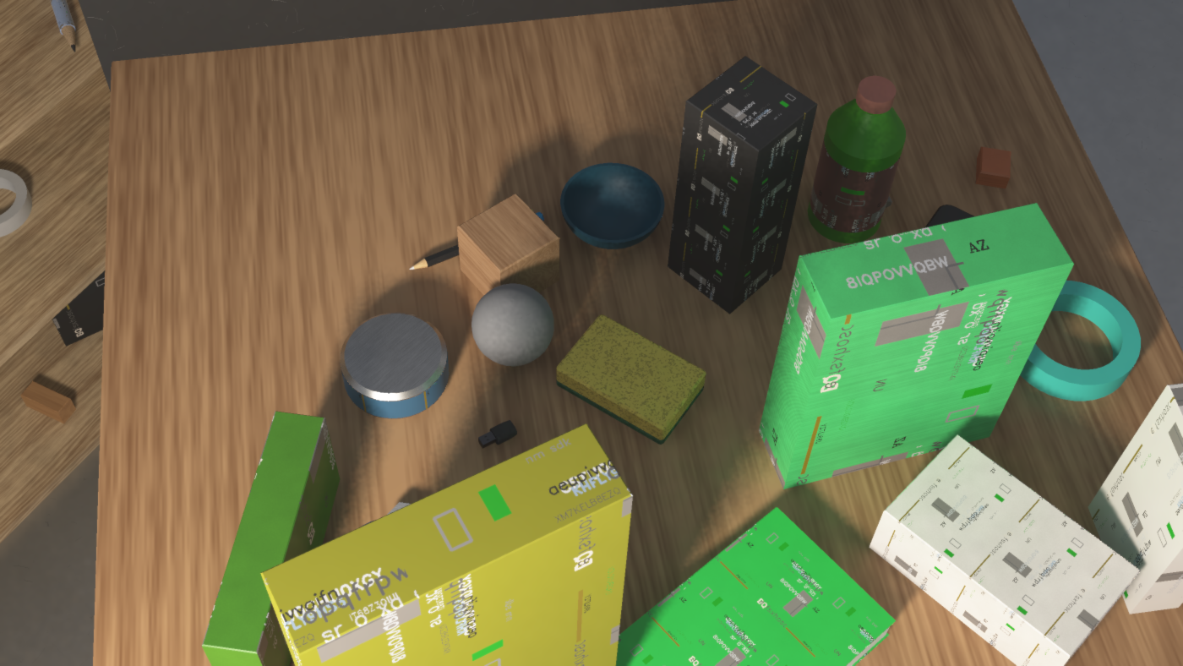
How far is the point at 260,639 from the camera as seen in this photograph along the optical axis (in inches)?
37.01

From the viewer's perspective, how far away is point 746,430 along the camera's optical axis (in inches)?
45.22

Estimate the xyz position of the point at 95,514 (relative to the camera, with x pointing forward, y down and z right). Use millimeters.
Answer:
(2025, 255, -699)

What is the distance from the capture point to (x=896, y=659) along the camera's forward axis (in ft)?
3.41

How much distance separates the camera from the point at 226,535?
1084mm

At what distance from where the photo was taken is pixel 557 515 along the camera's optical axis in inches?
29.68

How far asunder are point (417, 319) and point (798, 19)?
52.8cm

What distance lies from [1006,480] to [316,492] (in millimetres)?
506

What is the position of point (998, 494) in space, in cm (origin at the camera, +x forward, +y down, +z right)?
(105.3, 11.9, 29.8)

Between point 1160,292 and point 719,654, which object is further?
point 1160,292

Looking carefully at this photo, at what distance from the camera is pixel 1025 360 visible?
1059 millimetres

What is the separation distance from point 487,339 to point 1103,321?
0.52m

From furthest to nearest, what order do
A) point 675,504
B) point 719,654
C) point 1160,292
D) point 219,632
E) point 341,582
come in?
point 1160,292 > point 675,504 > point 719,654 > point 219,632 > point 341,582

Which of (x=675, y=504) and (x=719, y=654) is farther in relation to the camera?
(x=675, y=504)

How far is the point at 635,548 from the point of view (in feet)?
3.56

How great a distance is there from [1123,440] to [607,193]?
1.572 ft

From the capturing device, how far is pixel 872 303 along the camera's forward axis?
3.085ft
